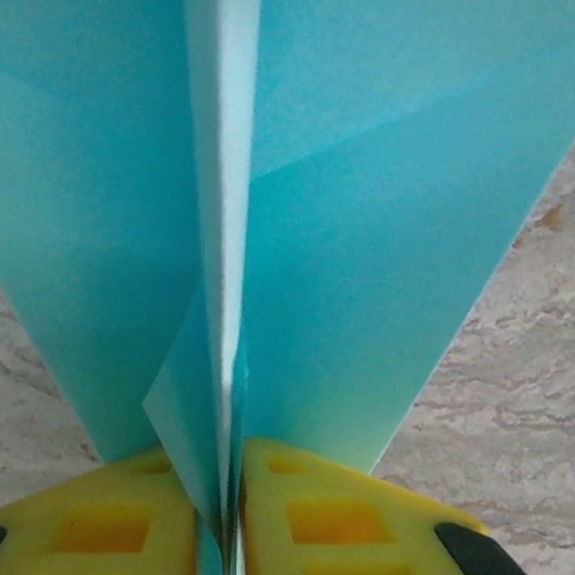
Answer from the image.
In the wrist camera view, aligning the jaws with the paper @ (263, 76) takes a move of 0.2 in to the right and 2.4 in up.
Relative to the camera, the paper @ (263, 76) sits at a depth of 2.4 in.
